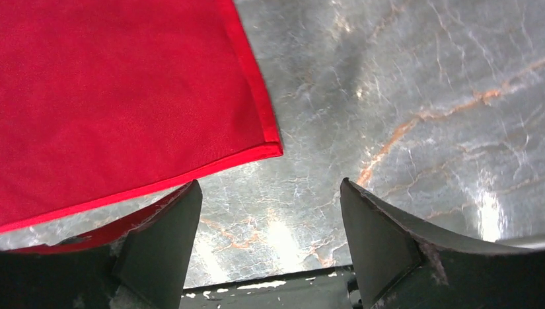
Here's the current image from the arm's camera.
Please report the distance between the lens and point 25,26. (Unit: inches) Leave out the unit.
6.7

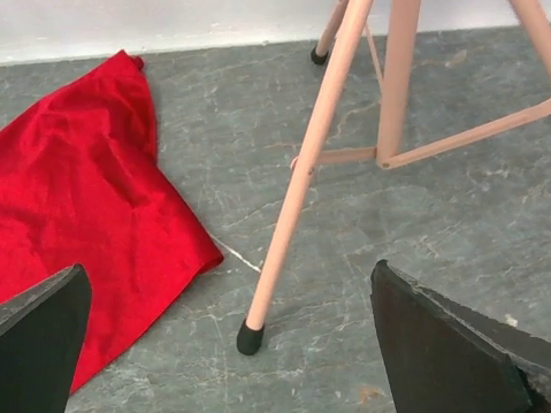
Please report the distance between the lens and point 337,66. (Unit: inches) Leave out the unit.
11.7

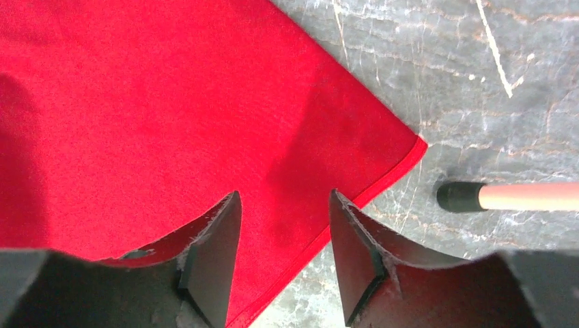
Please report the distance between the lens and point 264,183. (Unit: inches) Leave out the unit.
7.4

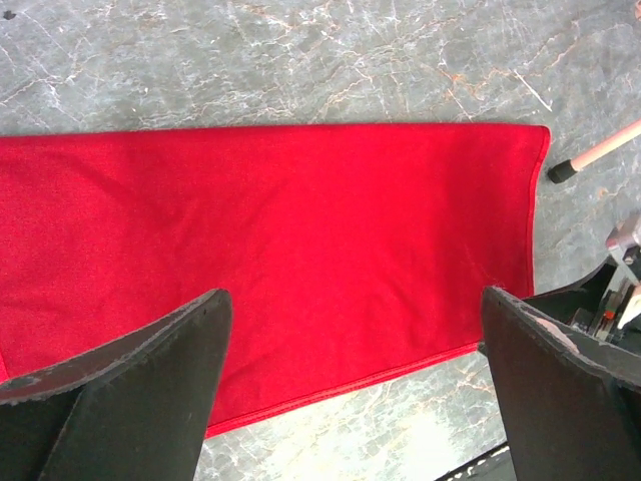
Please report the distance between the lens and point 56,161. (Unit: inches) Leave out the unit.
11.1

